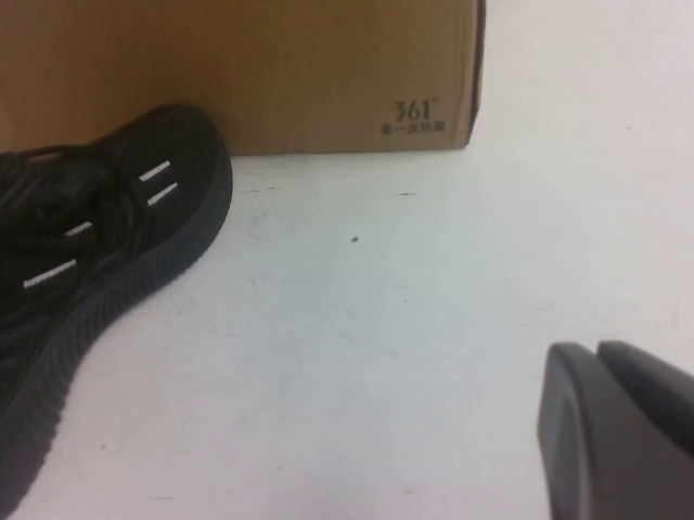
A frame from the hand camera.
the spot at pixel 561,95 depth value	0.432 metres
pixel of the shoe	98,271
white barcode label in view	no
